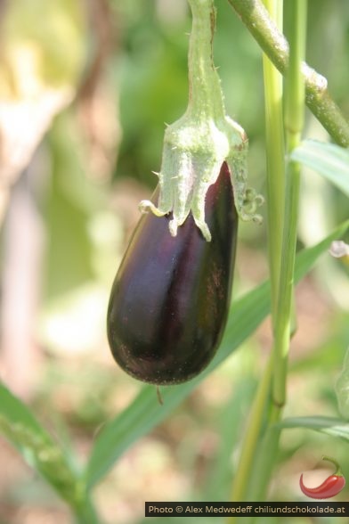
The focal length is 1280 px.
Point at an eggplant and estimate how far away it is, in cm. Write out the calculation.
Location: (174, 292)
Edge pixels: (141, 380), (224, 162)
Size in the image = sqrt((224 - 141)^2 + (380 - 162)^2) = 233 px
Real size ≈ 10.5 cm
Depth = focal length * real size / size in the image = 1280 * 10.5 / 233 = 57.7 cm
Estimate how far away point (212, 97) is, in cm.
57.0
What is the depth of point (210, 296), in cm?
57.5
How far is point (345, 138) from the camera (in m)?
0.56
